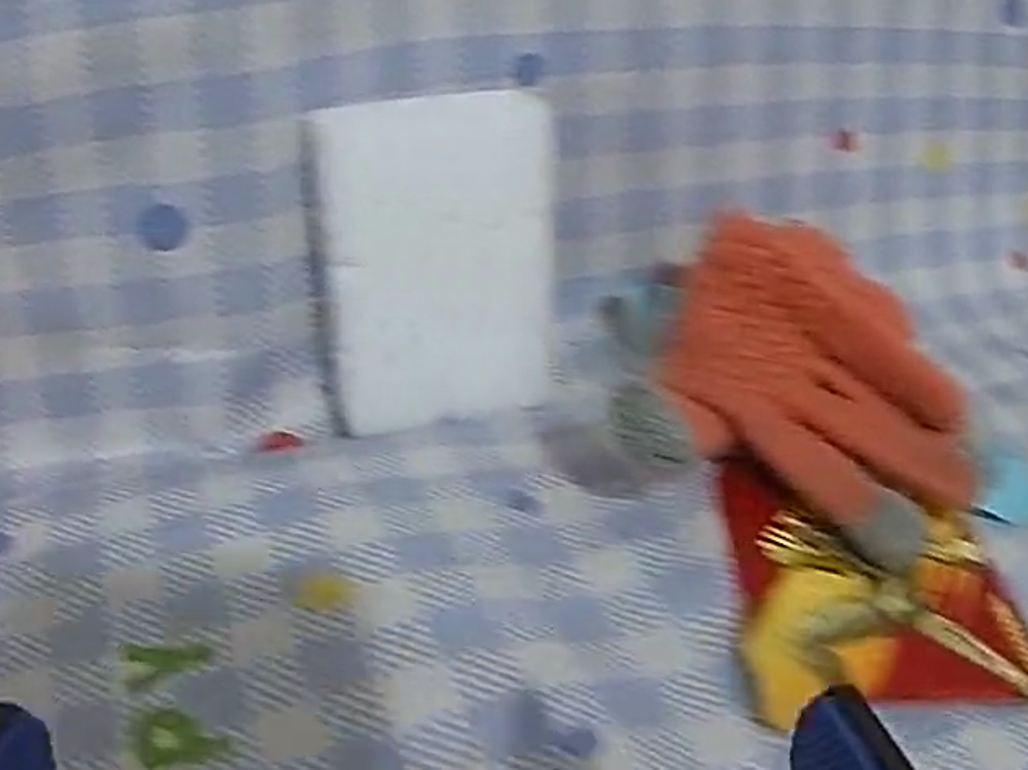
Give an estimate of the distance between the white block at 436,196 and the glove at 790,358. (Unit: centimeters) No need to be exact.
11

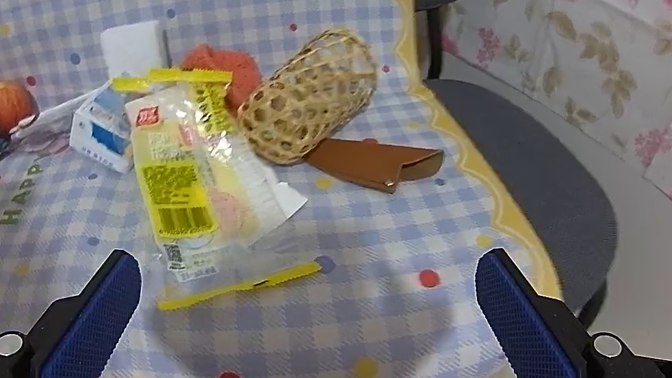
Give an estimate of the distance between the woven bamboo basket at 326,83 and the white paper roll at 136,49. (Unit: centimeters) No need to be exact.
22

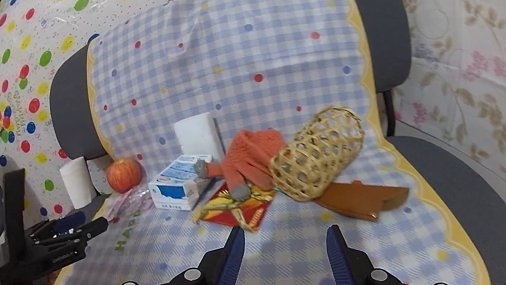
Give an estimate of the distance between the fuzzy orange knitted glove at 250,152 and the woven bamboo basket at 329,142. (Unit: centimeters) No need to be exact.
12

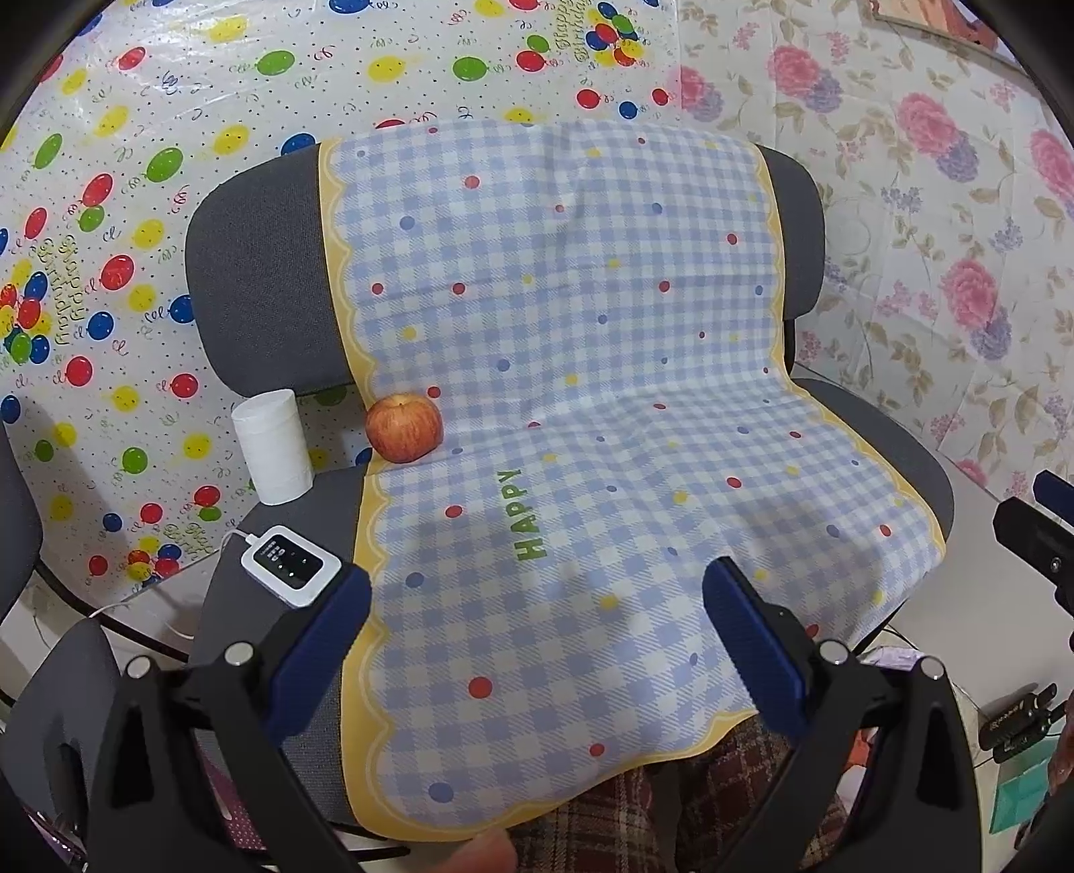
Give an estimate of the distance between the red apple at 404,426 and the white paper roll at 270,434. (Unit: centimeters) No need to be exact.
14

